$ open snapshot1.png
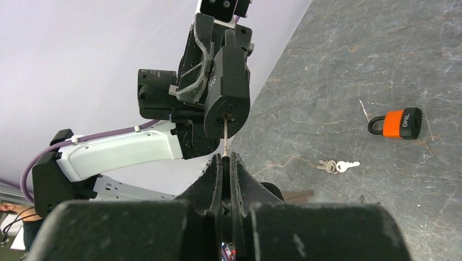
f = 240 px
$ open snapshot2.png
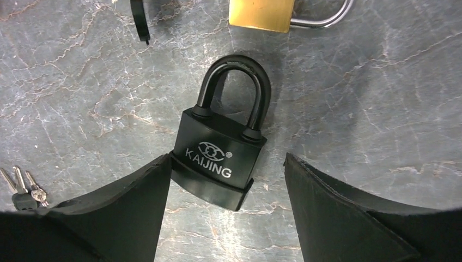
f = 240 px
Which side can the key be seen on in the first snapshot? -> Right
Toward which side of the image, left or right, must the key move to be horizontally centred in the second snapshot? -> Right
